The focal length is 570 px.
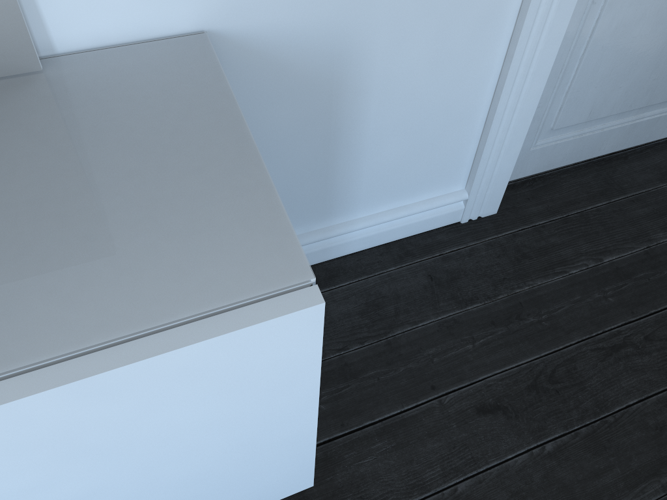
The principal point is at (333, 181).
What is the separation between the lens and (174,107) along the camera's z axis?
10076 millimetres

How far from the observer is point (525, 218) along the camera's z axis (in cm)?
167

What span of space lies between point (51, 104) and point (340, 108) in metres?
9.09

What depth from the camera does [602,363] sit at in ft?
4.47

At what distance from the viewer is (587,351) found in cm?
138

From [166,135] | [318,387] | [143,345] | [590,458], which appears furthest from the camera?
[166,135]

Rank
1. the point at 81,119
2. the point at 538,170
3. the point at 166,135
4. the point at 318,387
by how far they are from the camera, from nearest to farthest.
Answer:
the point at 318,387 → the point at 538,170 → the point at 81,119 → the point at 166,135

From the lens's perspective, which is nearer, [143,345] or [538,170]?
[143,345]

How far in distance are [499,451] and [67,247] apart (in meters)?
9.08

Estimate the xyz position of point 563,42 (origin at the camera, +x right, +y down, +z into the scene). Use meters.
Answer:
(0.56, -0.34, 1.40)

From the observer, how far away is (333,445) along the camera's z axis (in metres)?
1.20

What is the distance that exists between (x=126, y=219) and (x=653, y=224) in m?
9.08

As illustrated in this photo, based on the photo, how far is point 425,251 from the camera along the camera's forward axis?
61.9 inches

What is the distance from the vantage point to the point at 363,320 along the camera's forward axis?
1415mm

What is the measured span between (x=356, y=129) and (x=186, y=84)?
941cm

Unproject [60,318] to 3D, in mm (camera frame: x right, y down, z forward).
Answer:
(-4179, 2087, 8772)

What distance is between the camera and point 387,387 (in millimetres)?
1298

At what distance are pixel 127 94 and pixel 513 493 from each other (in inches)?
378

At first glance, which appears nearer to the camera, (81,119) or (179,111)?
(81,119)

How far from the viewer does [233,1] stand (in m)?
0.94

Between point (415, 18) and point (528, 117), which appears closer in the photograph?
point (415, 18)

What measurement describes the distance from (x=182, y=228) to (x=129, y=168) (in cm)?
135

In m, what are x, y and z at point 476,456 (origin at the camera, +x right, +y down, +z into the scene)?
(0.30, 0.58, 1.20)
